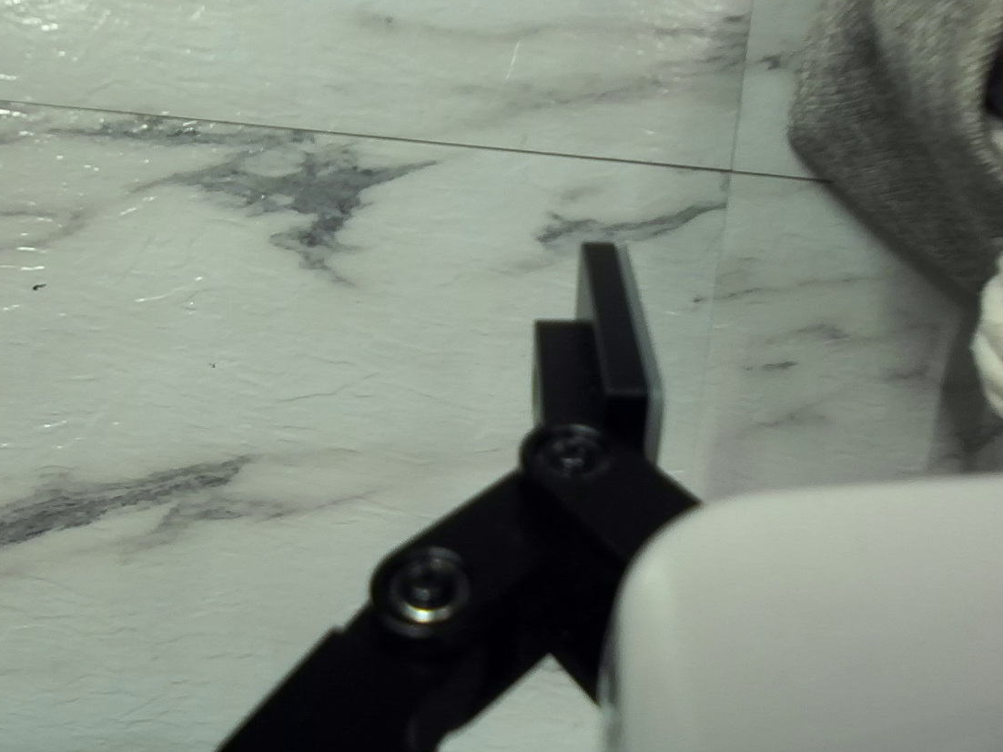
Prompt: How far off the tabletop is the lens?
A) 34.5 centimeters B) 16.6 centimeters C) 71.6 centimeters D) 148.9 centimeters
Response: A) 34.5 centimeters

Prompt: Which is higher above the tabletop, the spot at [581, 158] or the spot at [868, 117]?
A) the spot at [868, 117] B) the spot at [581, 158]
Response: A) the spot at [868, 117]

